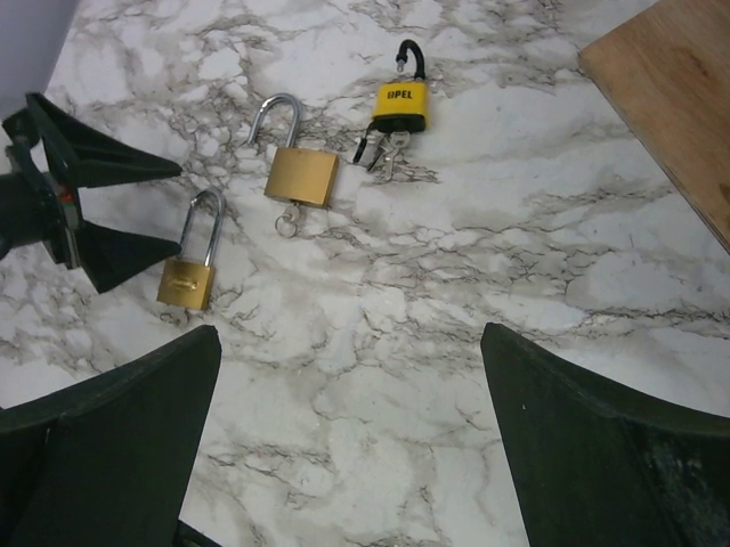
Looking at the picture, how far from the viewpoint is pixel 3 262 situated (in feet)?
1.831

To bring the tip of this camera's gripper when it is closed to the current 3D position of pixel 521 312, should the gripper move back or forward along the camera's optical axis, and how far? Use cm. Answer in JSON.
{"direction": "forward", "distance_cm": 20.9}

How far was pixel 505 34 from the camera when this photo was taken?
0.400m

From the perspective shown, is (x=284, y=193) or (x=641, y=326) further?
(x=284, y=193)

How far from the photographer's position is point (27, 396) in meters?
0.509

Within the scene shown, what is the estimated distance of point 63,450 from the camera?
2.88 inches

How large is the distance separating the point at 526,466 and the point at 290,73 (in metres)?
0.458

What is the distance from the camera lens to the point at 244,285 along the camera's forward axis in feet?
1.451

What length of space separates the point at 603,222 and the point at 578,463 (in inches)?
12.44

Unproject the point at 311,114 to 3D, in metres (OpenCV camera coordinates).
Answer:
(-0.057, -0.163, 0.451)

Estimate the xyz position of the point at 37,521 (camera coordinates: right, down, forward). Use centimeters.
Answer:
(-5.1, 3.8, 6.9)

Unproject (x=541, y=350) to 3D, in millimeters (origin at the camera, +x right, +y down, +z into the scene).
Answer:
(45, 19, 115)

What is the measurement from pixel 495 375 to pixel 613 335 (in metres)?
0.250

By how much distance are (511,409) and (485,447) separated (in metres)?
0.257

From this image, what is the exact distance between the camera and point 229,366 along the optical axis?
17.05 inches

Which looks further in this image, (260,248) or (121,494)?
(260,248)

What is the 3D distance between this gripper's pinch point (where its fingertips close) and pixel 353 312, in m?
0.254

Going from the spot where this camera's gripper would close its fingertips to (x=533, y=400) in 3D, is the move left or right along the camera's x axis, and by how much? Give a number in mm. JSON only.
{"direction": "right", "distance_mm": 44}

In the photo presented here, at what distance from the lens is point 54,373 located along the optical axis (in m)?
0.502

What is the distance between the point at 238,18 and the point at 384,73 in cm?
20.1

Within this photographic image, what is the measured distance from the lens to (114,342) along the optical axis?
0.482 metres

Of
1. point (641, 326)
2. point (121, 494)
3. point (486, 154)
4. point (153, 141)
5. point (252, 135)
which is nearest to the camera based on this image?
point (121, 494)

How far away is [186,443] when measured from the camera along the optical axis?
12.1cm

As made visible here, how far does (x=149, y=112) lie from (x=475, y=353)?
45.5cm

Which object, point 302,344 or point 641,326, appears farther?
point 302,344

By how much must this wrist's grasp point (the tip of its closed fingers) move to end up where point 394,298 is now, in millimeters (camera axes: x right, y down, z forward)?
(29, 0, 244)

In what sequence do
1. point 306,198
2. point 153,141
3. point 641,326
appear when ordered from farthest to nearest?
point 153,141 → point 306,198 → point 641,326
